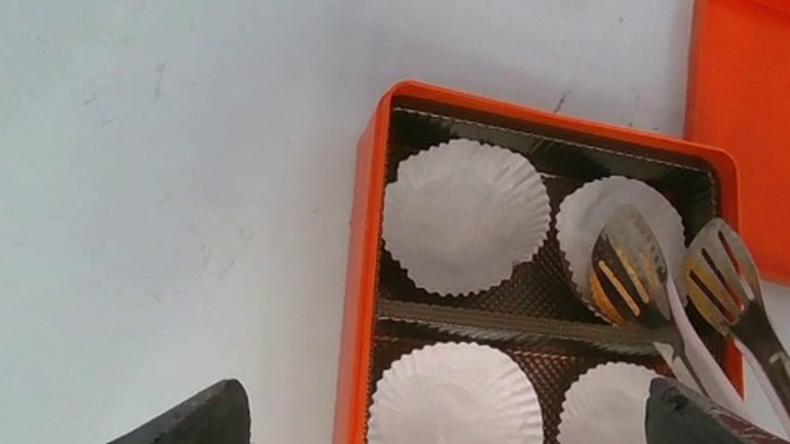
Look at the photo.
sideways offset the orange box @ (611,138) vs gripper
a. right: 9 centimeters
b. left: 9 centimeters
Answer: a. right: 9 centimeters
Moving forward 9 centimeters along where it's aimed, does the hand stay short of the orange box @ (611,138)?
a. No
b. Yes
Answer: b. Yes
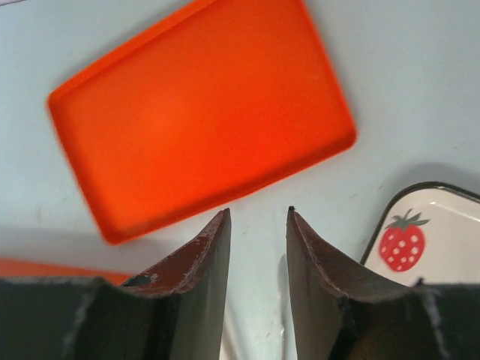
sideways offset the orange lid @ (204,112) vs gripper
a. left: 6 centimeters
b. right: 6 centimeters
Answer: a. left: 6 centimeters
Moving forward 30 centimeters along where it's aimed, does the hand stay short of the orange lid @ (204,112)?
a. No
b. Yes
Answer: a. No
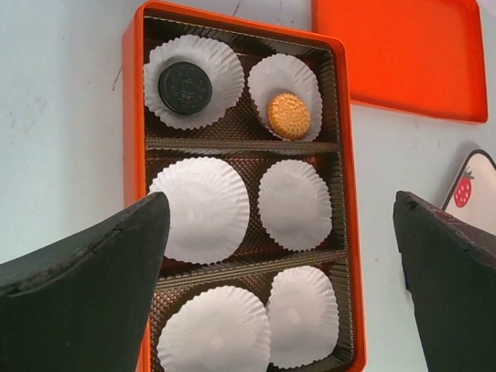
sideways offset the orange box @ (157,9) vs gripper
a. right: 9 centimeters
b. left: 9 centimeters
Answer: b. left: 9 centimeters
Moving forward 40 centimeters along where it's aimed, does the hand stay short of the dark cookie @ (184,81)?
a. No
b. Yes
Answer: a. No
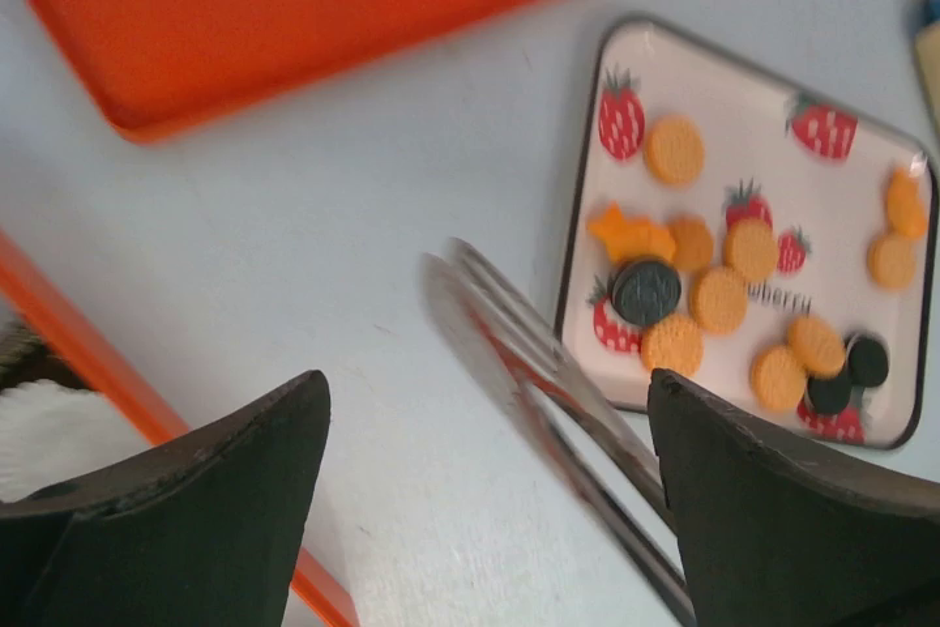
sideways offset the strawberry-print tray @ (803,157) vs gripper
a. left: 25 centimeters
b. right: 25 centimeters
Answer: b. right: 25 centimeters
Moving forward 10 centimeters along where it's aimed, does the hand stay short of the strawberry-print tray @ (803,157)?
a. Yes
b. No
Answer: a. Yes
